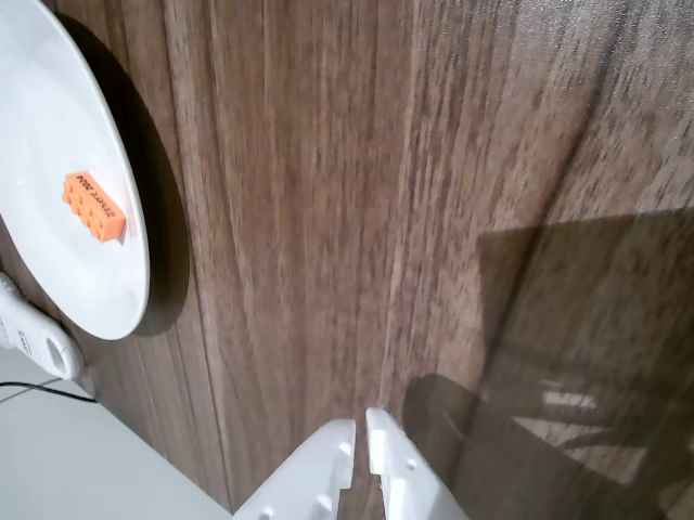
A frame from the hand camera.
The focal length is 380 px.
estimated depth of the surface at 541,161 ... 92 mm
estimated depth of the surface at 357,401 ... 161 mm
estimated depth of the surface at 311,103 ... 124 mm
estimated depth of the surface at 65,353 ... 383 mm
estimated depth of the surface at 124,455 ... 385 mm
estimated depth of the surface at 291,495 ... 79 mm
